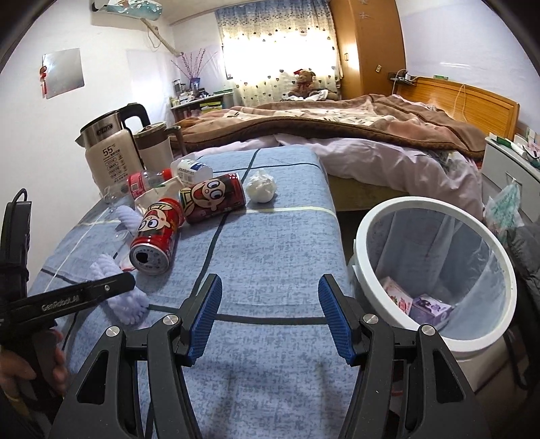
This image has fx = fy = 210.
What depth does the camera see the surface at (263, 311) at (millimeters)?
The surface at (263, 311) sits about 162 millimeters away.
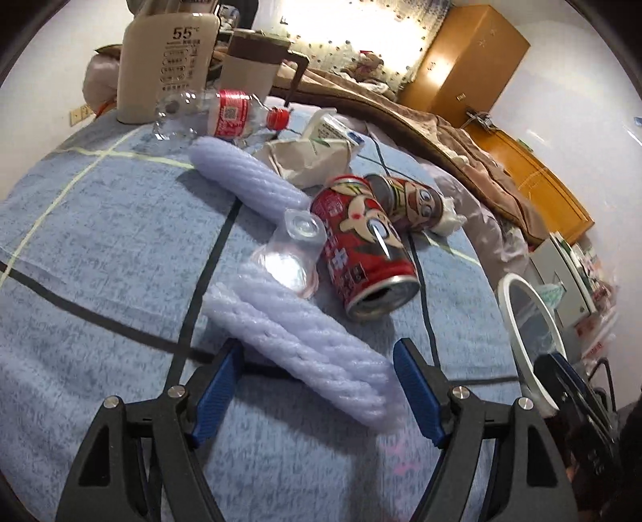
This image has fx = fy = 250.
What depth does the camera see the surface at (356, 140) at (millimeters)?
The surface at (356, 140) sits about 239 millimeters away.
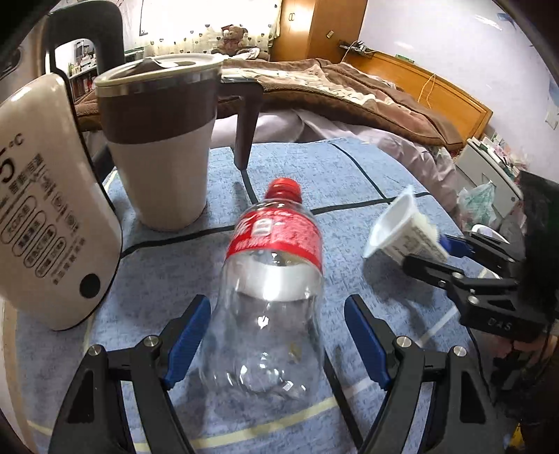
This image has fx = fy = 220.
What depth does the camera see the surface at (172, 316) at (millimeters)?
The surface at (172, 316) sits about 126 millimeters away.
